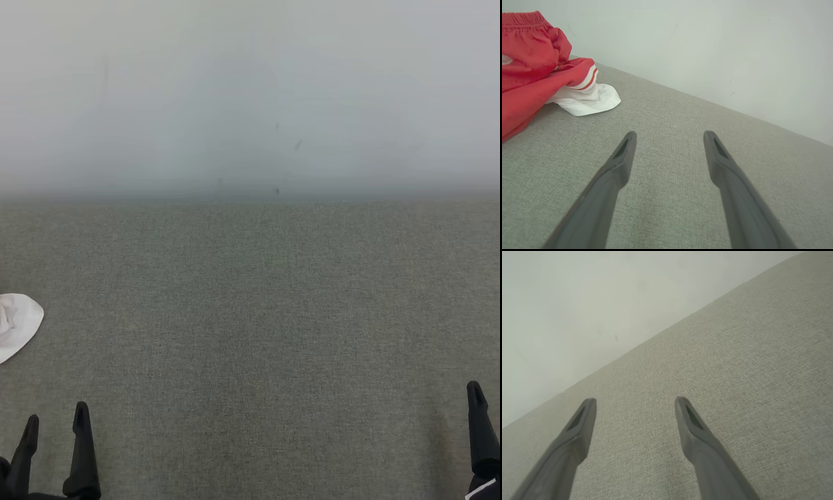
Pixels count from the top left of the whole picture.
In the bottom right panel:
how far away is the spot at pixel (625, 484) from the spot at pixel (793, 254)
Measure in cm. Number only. 64.1
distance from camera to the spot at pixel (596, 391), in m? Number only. 0.347
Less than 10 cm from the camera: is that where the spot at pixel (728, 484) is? yes
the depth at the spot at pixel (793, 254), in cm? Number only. 54.0
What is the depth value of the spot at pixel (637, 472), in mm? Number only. 184
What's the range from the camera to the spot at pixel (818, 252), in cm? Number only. 39.6
